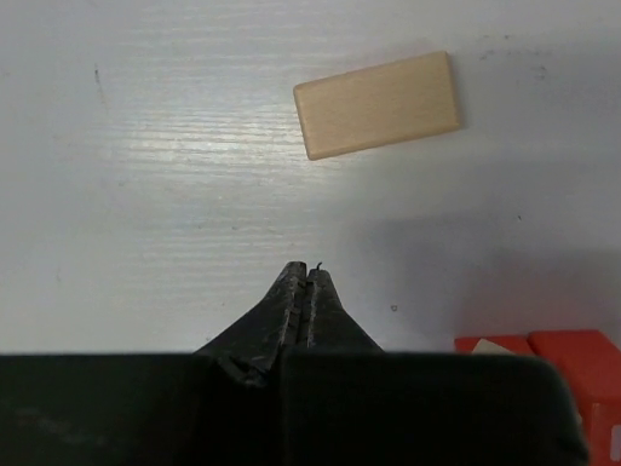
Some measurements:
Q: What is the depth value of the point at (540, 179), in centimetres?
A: 18.7 centimetres
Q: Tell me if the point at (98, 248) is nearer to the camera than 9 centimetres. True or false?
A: false
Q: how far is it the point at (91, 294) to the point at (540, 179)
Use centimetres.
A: 20.8 centimetres
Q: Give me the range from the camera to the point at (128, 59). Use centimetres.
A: 20.3 centimetres
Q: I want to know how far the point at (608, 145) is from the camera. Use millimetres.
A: 180 millimetres
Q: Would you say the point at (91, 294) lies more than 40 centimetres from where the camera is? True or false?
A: false
